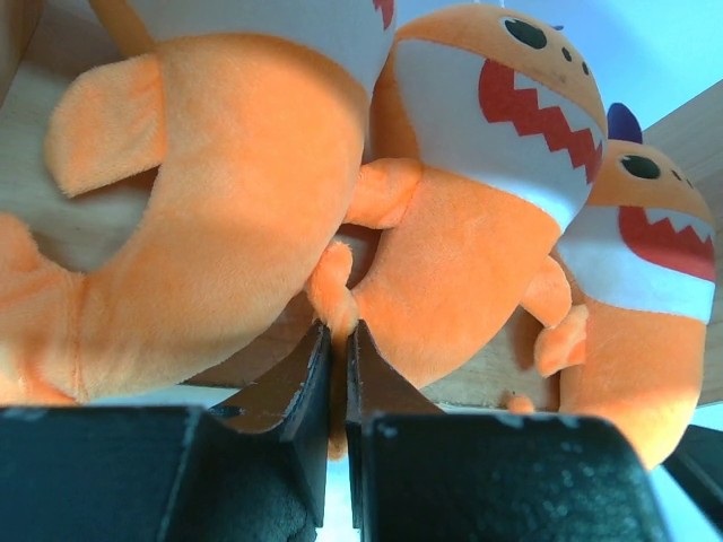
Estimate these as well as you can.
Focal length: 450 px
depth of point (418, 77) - 17 cm.
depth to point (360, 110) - 14 cm.
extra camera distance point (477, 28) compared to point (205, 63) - 6 cm.
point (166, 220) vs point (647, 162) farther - Point (647, 162).
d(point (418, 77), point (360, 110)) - 4 cm.
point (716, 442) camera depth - 21 cm.
